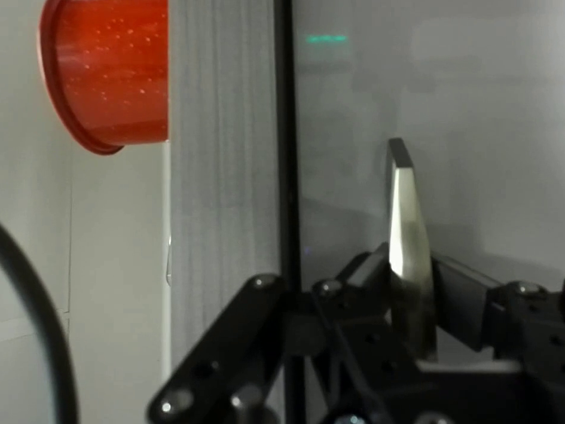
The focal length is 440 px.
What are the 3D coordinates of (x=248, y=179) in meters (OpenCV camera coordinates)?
(-0.011, -0.011, 0.145)

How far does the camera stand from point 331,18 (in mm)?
173

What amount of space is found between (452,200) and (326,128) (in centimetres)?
5.6

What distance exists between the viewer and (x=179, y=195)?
147mm

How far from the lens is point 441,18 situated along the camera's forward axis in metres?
0.173

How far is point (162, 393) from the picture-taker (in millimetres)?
89

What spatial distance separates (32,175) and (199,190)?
29.15 inches

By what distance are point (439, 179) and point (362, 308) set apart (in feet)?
0.253

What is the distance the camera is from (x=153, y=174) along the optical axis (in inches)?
34.45

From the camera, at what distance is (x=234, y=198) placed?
0.145 metres

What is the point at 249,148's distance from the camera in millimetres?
147

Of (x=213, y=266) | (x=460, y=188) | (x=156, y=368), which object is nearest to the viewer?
(x=213, y=266)

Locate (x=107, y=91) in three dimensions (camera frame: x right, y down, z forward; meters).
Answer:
(-0.083, -0.057, 0.214)

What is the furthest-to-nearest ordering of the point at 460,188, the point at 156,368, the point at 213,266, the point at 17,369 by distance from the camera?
the point at 156,368 → the point at 17,369 → the point at 460,188 → the point at 213,266

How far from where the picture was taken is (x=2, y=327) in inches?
27.60

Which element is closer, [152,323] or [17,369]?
[17,369]

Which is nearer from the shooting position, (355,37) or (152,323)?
(355,37)

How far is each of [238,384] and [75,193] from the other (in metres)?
0.874

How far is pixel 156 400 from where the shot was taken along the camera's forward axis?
87 millimetres

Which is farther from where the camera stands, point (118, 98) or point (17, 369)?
point (17, 369)

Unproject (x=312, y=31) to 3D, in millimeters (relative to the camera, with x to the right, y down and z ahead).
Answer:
(12, -71, 172)

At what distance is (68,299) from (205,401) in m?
0.866

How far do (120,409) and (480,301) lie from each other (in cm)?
86.7
